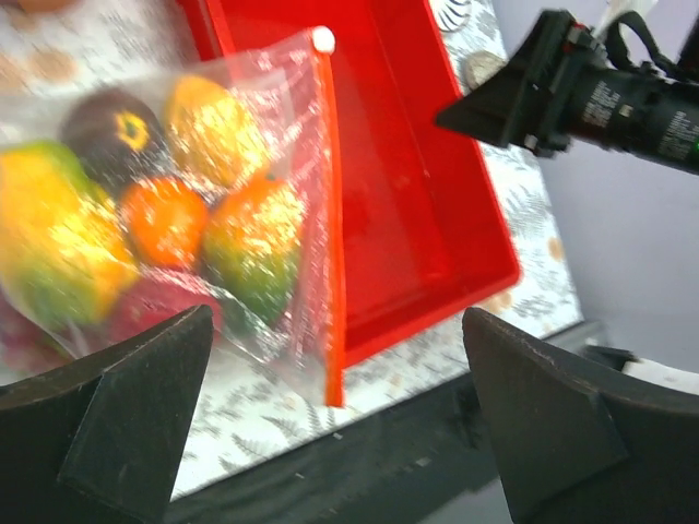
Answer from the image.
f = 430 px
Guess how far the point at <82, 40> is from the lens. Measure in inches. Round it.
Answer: approx. 14 inches
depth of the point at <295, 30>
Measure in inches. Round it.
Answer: approx. 19 inches
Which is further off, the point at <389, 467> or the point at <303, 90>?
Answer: the point at <389, 467>
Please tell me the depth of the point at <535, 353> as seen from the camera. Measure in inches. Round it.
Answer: approx. 4 inches
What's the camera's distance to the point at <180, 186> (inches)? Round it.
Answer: approx. 11 inches
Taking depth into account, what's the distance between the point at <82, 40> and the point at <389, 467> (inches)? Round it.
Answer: approx. 19 inches
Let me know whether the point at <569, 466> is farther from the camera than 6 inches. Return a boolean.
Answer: false
